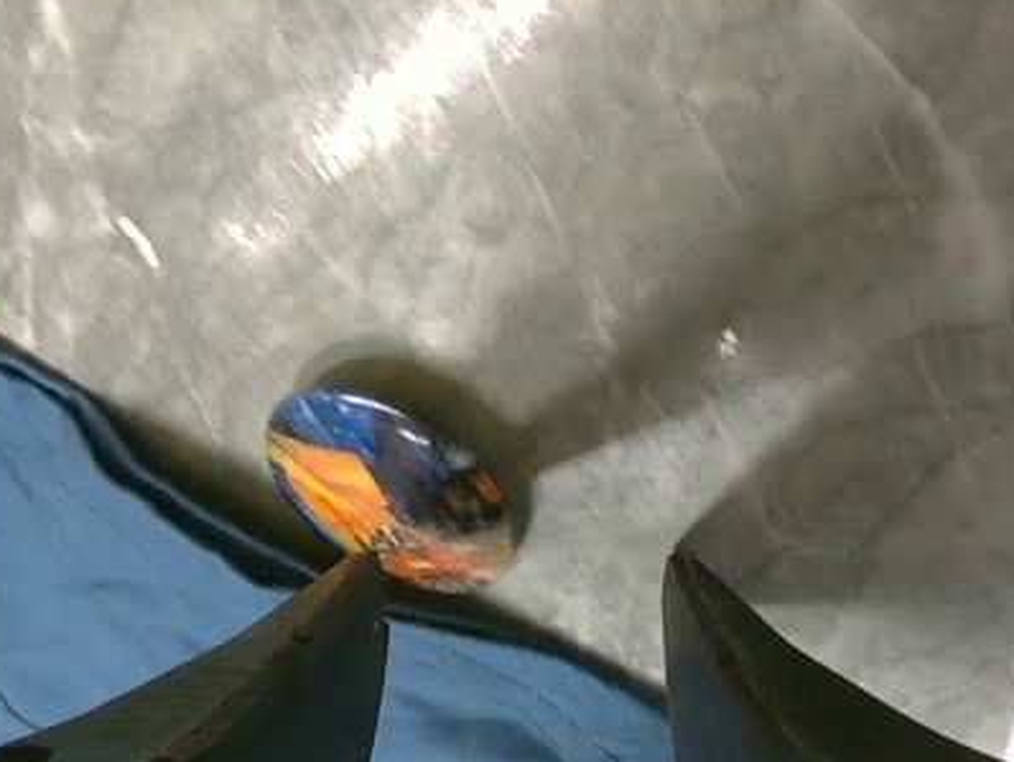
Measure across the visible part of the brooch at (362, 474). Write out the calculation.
Real size ≈ 4.2 cm
Edges: (271, 420), (507, 561)
Apparent size = √((507 - 271)² + (561 - 420)²) = 275 px
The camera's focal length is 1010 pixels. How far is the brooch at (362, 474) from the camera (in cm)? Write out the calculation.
Distance = focal length · real size / apparent size = 1010 · 4.2 / 275 = 15.4 cm
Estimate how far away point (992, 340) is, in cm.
11.1
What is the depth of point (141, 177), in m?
0.145
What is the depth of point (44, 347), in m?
0.178
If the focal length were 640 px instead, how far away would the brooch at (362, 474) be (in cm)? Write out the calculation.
Distance = focal length · real size / apparent size = 640 · 4.2 / 275 = 9.8 cm
